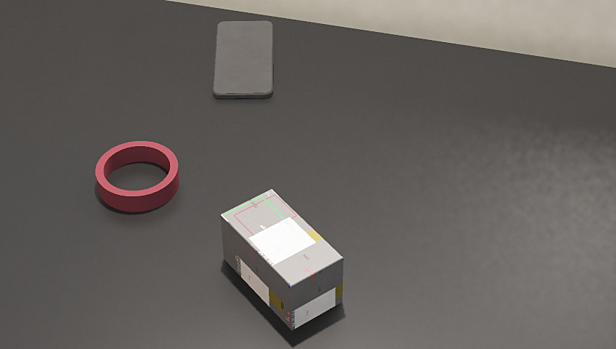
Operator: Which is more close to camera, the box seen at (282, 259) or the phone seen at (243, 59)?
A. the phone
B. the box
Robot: B.
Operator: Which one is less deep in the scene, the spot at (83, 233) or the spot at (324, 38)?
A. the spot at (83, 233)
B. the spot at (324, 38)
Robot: A.
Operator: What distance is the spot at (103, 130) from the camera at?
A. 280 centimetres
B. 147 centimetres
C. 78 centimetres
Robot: B.
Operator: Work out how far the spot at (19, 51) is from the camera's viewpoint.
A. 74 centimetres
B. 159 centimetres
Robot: B.
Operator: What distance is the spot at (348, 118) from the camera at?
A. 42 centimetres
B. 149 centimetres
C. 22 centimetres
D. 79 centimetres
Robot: B.
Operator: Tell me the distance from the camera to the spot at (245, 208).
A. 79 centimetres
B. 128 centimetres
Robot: B.
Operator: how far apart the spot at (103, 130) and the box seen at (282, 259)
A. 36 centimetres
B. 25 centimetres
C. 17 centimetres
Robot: A.
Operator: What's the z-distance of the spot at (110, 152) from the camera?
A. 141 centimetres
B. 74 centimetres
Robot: A.
